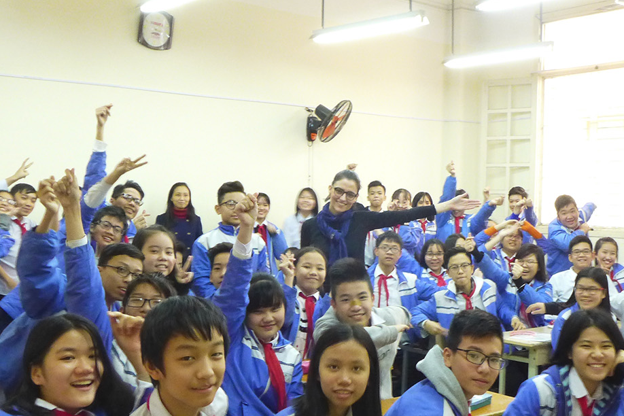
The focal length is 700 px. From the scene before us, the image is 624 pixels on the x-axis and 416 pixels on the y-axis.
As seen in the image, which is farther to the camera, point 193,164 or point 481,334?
point 193,164

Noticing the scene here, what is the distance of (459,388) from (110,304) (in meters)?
1.42

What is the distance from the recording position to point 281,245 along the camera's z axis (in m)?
5.65

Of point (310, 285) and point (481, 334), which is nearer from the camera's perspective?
point (481, 334)

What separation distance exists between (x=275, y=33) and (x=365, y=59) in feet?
4.18

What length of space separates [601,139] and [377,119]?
271cm

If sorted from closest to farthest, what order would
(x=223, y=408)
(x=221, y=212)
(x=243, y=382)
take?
(x=223, y=408) < (x=243, y=382) < (x=221, y=212)

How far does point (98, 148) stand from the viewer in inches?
191

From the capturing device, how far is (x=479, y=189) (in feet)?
30.4

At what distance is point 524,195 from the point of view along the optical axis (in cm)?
707

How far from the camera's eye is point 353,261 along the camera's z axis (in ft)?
9.71

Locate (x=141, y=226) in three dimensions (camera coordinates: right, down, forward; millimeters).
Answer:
(-1448, 161, 6122)

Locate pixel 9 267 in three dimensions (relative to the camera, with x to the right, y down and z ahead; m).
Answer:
(-1.96, 0.39, 4.73)

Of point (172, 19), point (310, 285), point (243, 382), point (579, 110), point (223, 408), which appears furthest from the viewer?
point (579, 110)

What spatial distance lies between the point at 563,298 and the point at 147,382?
3660mm

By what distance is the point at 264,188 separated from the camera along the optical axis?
763cm

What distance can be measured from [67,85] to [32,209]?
57.6 inches

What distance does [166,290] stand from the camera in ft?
8.13

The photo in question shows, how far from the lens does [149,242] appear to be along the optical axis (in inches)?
125

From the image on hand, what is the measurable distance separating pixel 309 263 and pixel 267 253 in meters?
1.90

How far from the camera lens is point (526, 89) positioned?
8869 millimetres

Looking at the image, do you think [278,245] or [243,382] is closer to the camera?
[243,382]

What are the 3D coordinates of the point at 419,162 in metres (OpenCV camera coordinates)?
(1.40, -0.60, 9.09)
